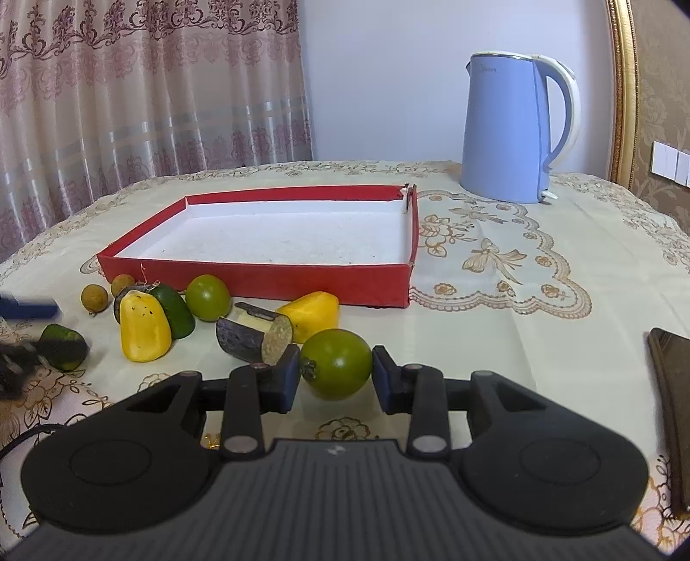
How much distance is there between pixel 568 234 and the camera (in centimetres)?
31.7

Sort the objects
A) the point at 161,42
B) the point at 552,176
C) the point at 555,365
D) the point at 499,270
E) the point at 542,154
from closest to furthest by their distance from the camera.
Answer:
the point at 555,365 < the point at 499,270 < the point at 542,154 < the point at 552,176 < the point at 161,42

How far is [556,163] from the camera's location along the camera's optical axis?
37.2 cm

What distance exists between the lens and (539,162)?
38.9cm

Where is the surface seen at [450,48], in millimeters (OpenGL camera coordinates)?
(409, 799, -886)

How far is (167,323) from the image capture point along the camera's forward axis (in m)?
0.196

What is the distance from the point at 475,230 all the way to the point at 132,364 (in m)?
0.347

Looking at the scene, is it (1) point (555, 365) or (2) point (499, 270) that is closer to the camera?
(1) point (555, 365)

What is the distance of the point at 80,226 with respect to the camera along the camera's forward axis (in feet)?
1.673

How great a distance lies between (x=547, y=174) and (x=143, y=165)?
1129mm

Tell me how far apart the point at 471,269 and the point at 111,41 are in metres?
1.250

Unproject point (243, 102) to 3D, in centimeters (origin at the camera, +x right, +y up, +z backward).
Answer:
(-37.7, 69.9, -114.8)

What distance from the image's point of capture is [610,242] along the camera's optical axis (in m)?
0.294

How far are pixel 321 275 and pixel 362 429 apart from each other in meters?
0.111

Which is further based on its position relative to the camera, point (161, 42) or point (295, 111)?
point (295, 111)

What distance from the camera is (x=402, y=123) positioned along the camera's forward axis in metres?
1.155

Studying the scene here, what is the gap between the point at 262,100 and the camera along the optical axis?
121.6 cm

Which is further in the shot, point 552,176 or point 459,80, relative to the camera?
point 459,80

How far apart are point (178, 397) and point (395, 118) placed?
129.7 centimetres

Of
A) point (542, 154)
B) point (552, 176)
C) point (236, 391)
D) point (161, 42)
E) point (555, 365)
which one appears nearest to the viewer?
point (236, 391)

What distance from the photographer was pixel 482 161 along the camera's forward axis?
0.435 m

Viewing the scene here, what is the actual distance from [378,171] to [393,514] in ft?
1.990

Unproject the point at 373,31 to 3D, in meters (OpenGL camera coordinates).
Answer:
(0.153, 0.957, -1.003)
